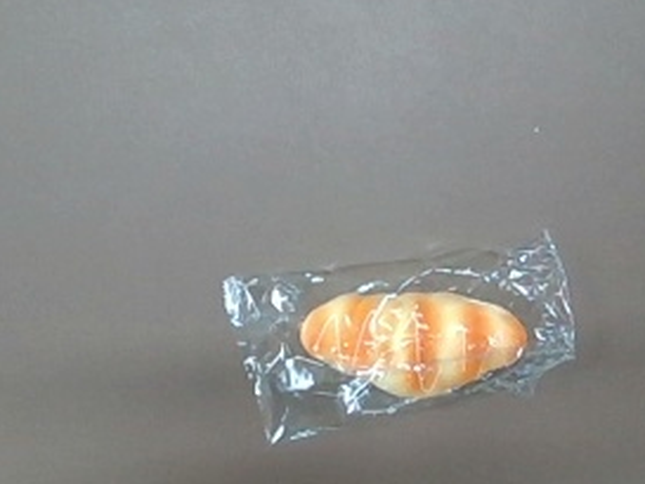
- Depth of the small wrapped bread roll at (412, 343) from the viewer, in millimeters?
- 531 millimeters
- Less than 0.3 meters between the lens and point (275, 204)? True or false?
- false
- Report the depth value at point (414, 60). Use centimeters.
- 54.9 centimeters
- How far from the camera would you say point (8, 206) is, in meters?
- 0.565 meters
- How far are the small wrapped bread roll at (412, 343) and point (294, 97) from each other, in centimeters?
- 16.2 centimeters
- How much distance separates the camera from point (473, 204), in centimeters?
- 55.4 centimeters
